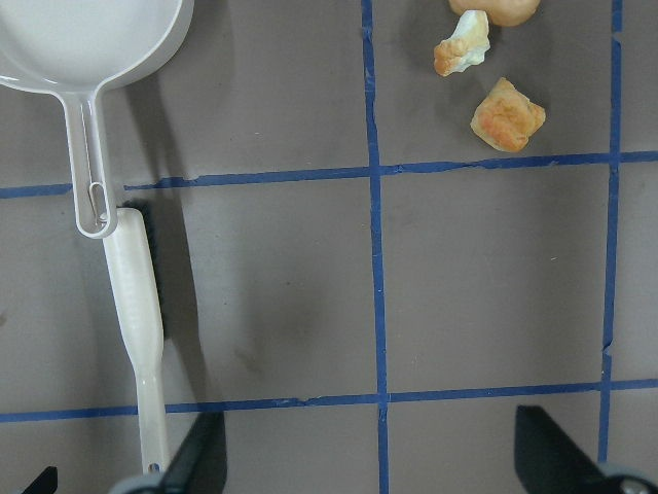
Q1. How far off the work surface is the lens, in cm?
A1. about 47.9 cm

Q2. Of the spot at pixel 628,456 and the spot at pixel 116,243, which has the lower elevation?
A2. the spot at pixel 628,456

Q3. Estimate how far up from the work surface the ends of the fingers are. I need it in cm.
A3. about 32.9 cm

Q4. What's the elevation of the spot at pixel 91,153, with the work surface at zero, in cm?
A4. about 7.2 cm

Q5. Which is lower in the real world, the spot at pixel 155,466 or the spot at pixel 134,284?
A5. the spot at pixel 134,284

